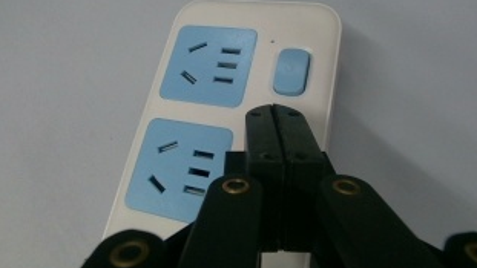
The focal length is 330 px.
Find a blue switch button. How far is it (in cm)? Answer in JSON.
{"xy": [292, 69], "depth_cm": 12.1}
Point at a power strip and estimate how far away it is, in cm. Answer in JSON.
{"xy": [220, 114], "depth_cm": 11.9}
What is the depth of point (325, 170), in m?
0.08
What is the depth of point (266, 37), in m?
0.13
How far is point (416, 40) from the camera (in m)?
0.15
